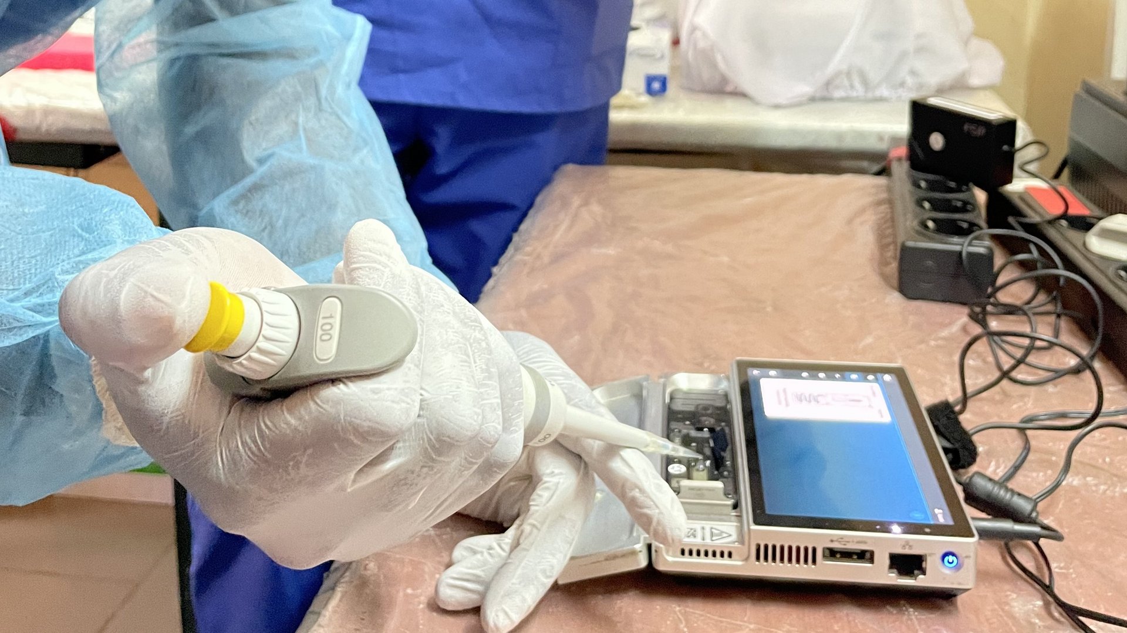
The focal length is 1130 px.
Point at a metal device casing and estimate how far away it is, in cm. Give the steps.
Pixel: (766, 540)
Opposite edges: (597, 394), (969, 587)
Apparent size = √((969 - 597)² + (587 - 394)²) = 419 px
Real size ≈ 15.3 cm
Distance = focal length · real size / apparent size = 1130 · 15.3 / 419 = 41.3 cm
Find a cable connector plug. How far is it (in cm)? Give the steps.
Pixel: (1012, 531)
Opposite edges: (971, 521), (1063, 535)
Apparent size = √((1063 - 971)² + (535 - 521)²) = 93 px
Real size ≈ 3.6 cm
Distance = focal length · real size / apparent size = 1130 · 3.6 / 93 = 43.7 cm
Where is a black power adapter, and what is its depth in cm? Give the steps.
Pixel: (962, 142)
Opposite edges: (911, 123), (1012, 161)
Apparent size = √((1012 - 911)² + (161 - 123)²) = 108 px
Real size ≈ 6.8 cm
Distance = focal length · real size / apparent size = 1130 · 6.8 / 108 = 71.1 cm
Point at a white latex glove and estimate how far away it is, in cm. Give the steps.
Pixel: (313, 430)
Opposite edges: (60, 312), (509, 467)
Apparent size = √((509 - 60)² + (467 - 312)²) = 475 px
Real size ≈ 14.2 cm
Distance = focal length · real size / apparent size = 1130 · 14.2 / 475 = 33.8 cm
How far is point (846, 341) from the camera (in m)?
0.580
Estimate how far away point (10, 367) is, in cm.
39.5
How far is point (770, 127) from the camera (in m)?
1.003
